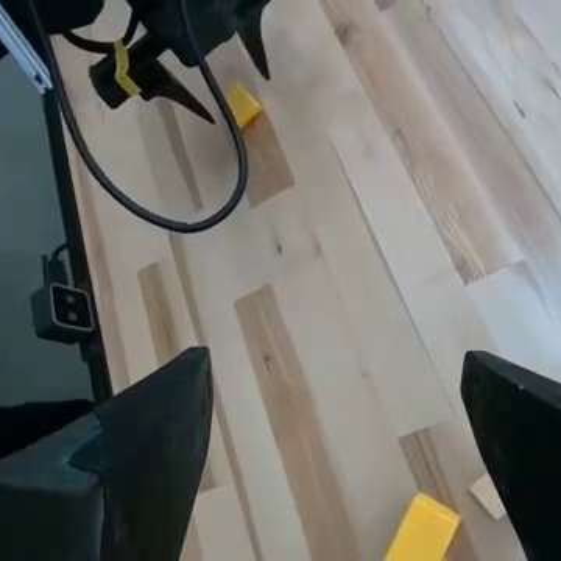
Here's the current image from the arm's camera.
[request] Give the along-axis distance from the fingertip plane to the yellow block at pixel <430, 522>. I need it in inches.
[reply] Something like 5.6 inches.
[request] Does the end effector need a leftward or rightward shift to align with the yellow block at pixel <430, 522>?
[reply] Confirmed: right.
